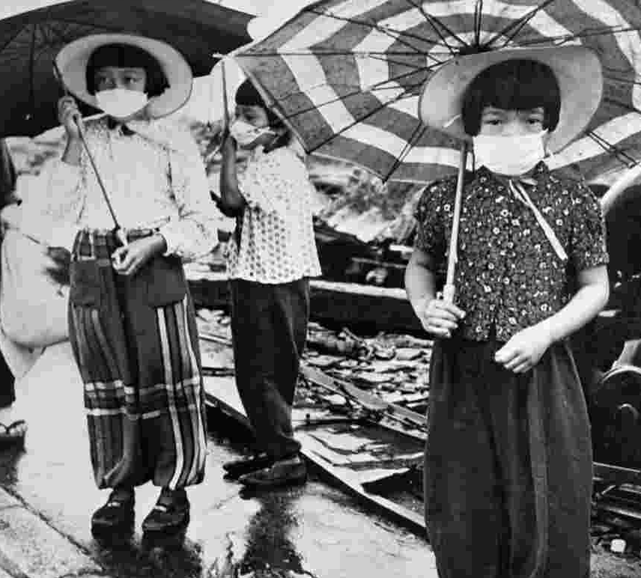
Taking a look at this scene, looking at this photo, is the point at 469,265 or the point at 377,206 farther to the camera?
the point at 377,206

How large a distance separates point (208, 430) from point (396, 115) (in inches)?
81.2

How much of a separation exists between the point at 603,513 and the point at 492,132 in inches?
61.9

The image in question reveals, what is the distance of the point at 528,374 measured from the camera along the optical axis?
2.46 metres

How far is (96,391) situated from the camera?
343 cm

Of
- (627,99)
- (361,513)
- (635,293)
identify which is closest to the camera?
(627,99)

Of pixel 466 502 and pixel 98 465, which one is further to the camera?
pixel 98 465

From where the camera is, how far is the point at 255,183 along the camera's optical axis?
136 inches

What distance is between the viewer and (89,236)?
3.33m

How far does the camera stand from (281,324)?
3.64m

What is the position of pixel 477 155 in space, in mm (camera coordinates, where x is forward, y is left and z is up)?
(2434, -414, 353)

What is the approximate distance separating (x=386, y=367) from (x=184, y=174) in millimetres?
1307

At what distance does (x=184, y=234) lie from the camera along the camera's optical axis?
331cm

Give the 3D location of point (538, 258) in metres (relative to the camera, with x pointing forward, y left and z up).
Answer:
(2.42, -0.57, 0.08)

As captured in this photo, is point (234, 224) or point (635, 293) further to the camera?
point (234, 224)

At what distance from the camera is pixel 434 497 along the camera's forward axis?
262 centimetres

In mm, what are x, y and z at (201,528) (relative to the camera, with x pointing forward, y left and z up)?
(3509, 453, -912)

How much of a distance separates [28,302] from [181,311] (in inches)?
25.0

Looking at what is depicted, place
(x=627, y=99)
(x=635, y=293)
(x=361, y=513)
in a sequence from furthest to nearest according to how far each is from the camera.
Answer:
(x=361, y=513) → (x=635, y=293) → (x=627, y=99)

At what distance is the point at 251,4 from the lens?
9.84 feet

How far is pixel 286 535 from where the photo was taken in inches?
137

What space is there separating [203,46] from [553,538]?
189 centimetres

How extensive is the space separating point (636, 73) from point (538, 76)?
26cm
